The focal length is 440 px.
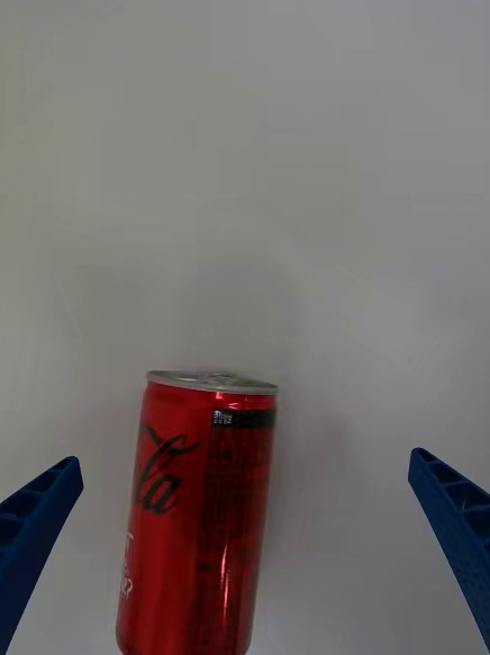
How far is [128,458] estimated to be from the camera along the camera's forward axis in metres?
0.201

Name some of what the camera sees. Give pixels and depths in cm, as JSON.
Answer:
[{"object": "red can", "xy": [198, 528], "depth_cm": 15.0}]

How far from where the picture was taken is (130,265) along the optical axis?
20.7 centimetres

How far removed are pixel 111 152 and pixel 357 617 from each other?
237 millimetres

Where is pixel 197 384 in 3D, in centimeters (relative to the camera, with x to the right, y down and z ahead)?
(-1.7, 2.0, 15.3)

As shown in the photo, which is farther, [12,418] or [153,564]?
[12,418]

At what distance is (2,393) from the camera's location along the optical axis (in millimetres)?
207

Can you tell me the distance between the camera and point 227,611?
152 millimetres

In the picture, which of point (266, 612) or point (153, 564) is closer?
point (153, 564)

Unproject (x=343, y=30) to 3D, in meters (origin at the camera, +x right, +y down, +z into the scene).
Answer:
(0.045, -0.136, 0.205)

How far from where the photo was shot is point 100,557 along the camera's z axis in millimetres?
198

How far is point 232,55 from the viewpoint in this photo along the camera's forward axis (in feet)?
0.685

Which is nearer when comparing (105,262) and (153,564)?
(153,564)

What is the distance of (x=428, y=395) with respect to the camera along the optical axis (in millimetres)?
189

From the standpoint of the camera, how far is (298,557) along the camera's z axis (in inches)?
7.45

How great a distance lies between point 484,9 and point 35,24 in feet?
0.689

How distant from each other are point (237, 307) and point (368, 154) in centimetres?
9.1
